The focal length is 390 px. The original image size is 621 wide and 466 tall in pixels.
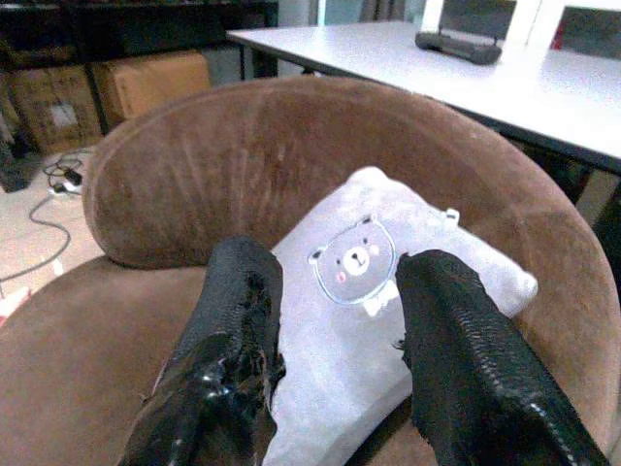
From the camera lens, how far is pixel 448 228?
1.032 feet

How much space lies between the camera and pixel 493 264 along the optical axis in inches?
10.91

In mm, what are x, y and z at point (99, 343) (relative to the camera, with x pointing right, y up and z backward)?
(-311, -170, -579)

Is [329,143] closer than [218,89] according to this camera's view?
Yes

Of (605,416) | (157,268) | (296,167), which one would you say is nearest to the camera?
(605,416)

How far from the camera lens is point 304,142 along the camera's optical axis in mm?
611

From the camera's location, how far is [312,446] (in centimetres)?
29.6

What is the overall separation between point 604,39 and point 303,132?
0.846 m

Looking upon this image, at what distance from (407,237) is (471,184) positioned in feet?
0.561

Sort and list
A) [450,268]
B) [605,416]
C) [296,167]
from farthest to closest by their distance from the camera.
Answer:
[296,167]
[605,416]
[450,268]

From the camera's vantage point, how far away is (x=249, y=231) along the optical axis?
2.253ft

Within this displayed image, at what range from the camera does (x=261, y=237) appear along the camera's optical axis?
0.671m

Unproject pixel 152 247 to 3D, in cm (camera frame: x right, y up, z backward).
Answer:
(-29.1, -3.5, -72.7)

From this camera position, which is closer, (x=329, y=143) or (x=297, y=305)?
(x=297, y=305)

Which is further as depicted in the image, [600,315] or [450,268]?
[600,315]

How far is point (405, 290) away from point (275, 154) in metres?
0.563

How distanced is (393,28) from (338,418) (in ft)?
3.787

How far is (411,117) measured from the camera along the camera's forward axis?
20.83 inches

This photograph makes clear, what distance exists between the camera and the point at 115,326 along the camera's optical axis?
60.9 centimetres

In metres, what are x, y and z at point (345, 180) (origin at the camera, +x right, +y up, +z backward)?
(0.051, 0.068, -0.557)

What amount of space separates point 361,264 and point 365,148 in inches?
10.67

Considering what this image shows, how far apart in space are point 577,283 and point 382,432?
0.681 ft

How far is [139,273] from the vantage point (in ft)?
2.424
